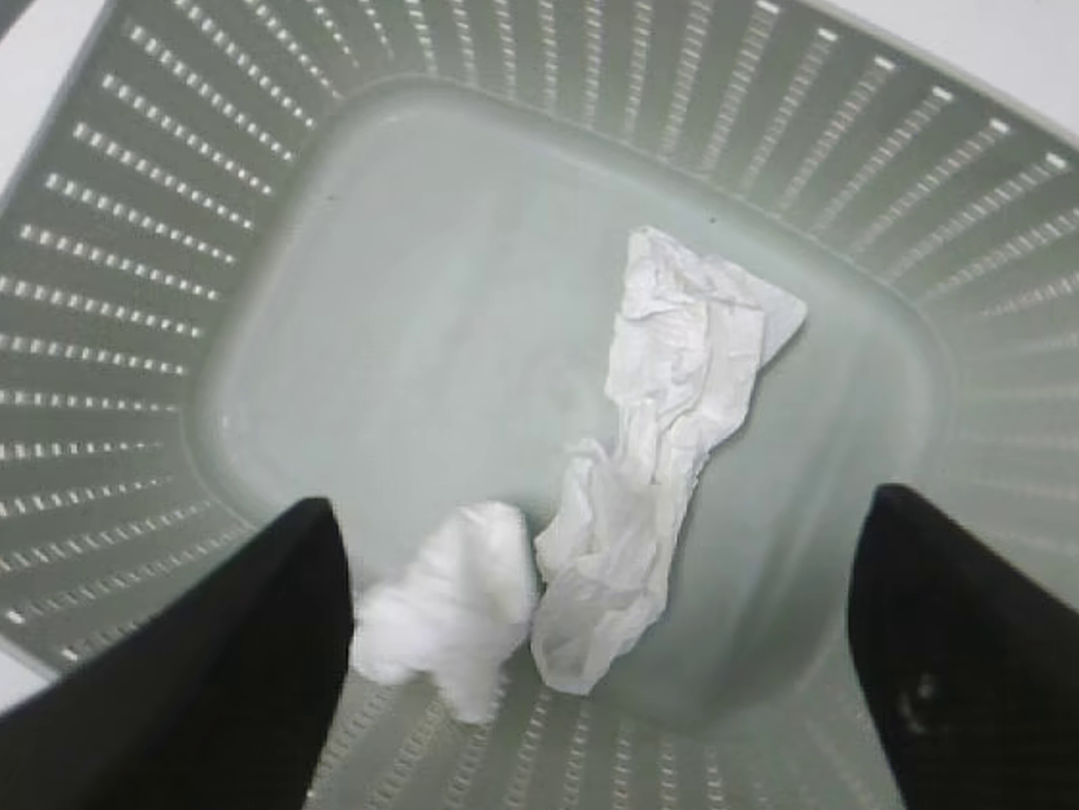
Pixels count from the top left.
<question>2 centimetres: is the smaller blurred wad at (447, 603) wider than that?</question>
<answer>Yes.</answer>
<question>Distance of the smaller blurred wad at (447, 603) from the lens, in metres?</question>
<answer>0.225 metres.</answer>
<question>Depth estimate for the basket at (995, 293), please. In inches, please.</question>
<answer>Its depth is about 8.4 inches.</answer>
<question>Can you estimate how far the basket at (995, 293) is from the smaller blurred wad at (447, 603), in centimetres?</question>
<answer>Best guess: 14.5 centimetres.</answer>
